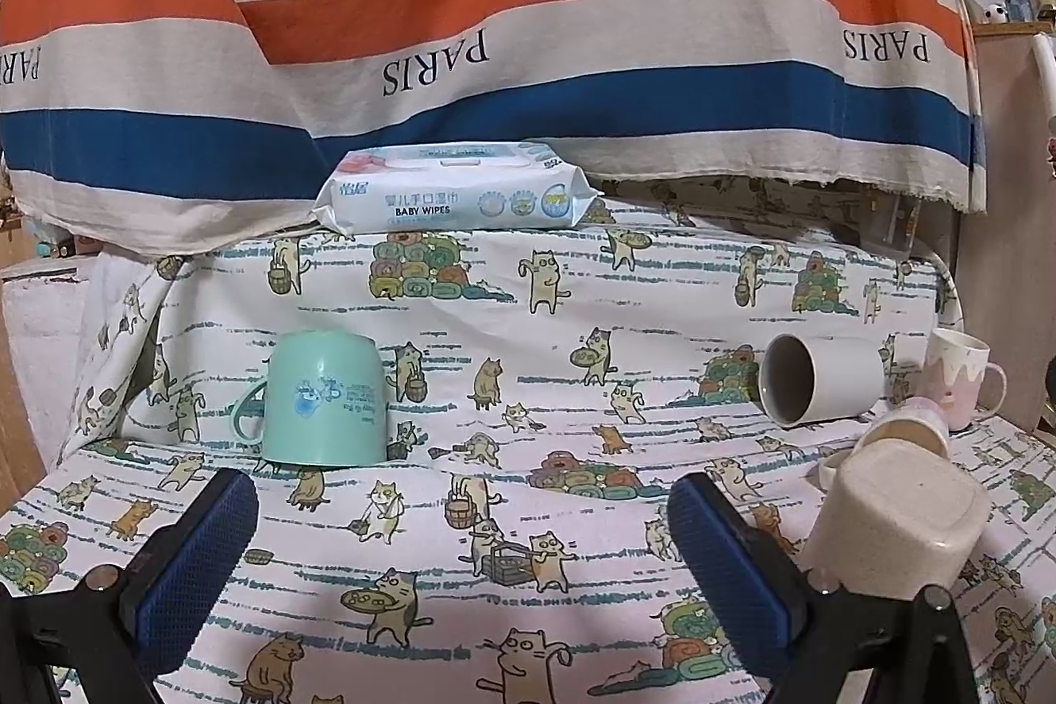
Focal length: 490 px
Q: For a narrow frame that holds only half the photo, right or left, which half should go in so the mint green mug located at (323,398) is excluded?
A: right
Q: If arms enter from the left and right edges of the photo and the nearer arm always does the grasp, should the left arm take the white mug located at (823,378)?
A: no
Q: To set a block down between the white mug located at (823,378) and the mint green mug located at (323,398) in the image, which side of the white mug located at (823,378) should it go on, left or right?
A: left
